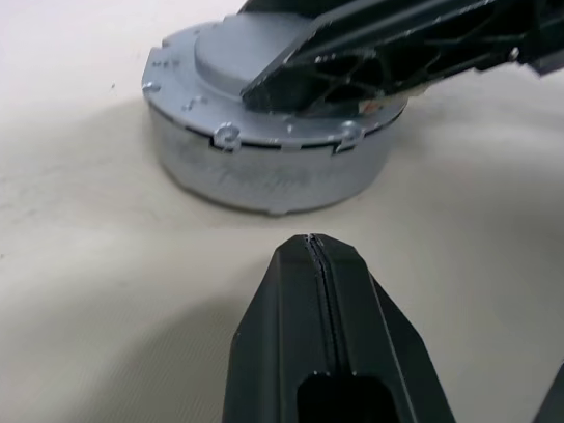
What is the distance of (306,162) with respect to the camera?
110 millimetres

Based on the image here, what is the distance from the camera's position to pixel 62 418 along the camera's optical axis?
3.26 inches

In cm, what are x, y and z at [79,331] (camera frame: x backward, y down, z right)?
(-9.7, 2.9, -4.9)

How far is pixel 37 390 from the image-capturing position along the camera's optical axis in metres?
0.086

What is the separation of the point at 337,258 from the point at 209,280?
0.160ft

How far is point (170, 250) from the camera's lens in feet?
0.388

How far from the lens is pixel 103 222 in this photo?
0.123m

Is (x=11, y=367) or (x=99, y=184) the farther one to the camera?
(x=99, y=184)

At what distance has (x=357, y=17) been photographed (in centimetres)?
9.2

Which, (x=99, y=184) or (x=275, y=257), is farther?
(x=99, y=184)

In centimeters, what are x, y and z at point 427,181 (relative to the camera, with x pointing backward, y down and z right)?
(-14.7, -1.1, 5.2)

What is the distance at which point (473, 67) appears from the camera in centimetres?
10.0

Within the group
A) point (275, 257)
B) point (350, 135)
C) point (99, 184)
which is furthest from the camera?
point (99, 184)

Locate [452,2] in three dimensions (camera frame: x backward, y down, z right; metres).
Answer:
(-0.089, -0.045, 0.037)

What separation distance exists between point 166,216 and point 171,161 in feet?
0.057

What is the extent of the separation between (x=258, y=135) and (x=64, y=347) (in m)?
0.070

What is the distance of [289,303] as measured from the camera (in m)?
0.065

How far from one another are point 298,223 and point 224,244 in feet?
0.080

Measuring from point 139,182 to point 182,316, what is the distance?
0.178 ft

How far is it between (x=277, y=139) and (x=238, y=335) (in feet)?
0.176

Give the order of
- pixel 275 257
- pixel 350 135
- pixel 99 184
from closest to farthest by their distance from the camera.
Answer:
pixel 275 257 → pixel 350 135 → pixel 99 184

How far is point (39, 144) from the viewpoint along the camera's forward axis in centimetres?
14.3
